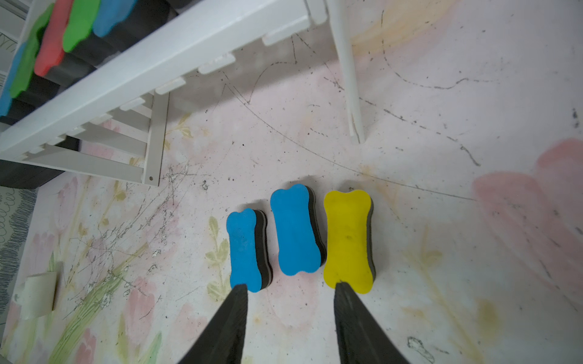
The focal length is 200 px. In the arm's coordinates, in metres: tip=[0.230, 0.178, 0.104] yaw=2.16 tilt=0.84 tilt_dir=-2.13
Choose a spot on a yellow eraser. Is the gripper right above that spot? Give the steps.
Yellow eraser: at (349, 267)
Where the gripper would land: (328, 274)
Offset right in the picture ≈ 0.016 m
Offset up in the picture ≈ 0.006 m
Picture right, in the arm's axes = (cos(yaw), sin(yaw)) = (cos(2.16), sin(2.16)) = (-0.556, 0.831)
Picture up, in the arm's axes = (-sin(yaw), cos(yaw)) = (-0.831, -0.556)
Move = offset right × picture right + offset up × picture up = 0.016 × (-0.556, 0.831) + 0.006 × (-0.831, -0.556) = (-0.014, 0.010) m
New position = tip + move = (0.230, 0.178) + (-0.014, 0.010) = (0.216, 0.188) m
Length of the move = √((-0.014)² + 0.010²) = 0.017 m
Lined up (within 0.02 m)? 0.017 < 0.02, so yes
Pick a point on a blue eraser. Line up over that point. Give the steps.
Blue eraser: at (302, 251)
Where the gripper would land: (328, 274)
Offset right in the picture ≈ -0.022 m
Offset up in the picture ≈ 0.016 m
Picture right, in the arm's axes = (cos(yaw), sin(yaw)) = (cos(2.16), sin(2.16)) = (-0.556, 0.831)
Picture up, in the arm's axes = (-sin(yaw), cos(yaw)) = (-0.831, -0.556)
Move = offset right × picture right + offset up × picture up = -0.022 × (-0.556, 0.831) + 0.016 × (-0.831, -0.556) = (-0.001, -0.027) m
New position = tip + move = (0.230, 0.178) + (-0.001, -0.027) = (0.229, 0.151) m
Length of the move = √((-0.001)² + (-0.027)²) = 0.027 m
Lined up before moving (within 0.02 m)? 0.027 ≥ 0.02, so no
